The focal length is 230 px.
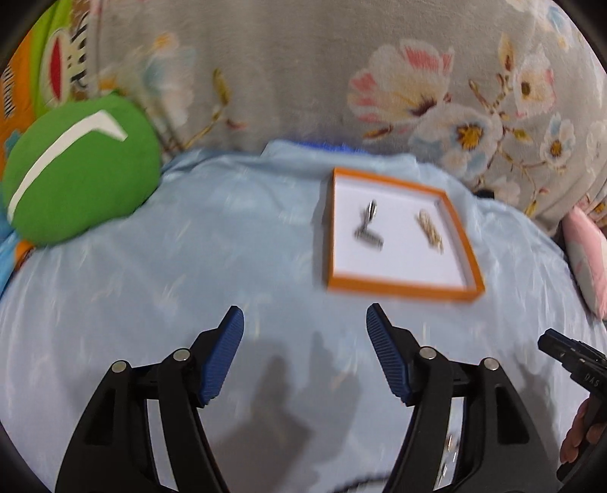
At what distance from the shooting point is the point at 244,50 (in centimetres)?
26.4

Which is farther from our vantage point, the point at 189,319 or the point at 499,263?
the point at 499,263

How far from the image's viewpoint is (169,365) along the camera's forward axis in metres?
0.064

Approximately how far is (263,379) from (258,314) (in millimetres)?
63

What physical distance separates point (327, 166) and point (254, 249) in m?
0.190

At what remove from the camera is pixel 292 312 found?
0.215m

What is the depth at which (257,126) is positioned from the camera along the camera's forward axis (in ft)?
1.233

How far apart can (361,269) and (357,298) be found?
0.043 m

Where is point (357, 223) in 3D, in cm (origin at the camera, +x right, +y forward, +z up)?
(7.5, 31.8, 3.2)

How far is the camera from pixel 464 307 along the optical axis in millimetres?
238

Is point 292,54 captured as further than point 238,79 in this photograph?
No

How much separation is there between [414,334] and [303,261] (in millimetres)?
148

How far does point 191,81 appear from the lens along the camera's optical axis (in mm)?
297

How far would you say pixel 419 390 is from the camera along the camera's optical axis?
59mm

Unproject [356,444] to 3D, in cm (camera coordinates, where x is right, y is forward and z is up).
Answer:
(3.9, 12.5, -14.9)

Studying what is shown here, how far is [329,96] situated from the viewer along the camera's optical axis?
334mm

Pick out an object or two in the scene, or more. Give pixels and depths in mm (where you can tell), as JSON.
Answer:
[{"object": "pale blue cloth", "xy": [213, 242], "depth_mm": 260}, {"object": "green cushion", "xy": [82, 170]}]

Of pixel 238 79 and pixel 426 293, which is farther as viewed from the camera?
pixel 238 79
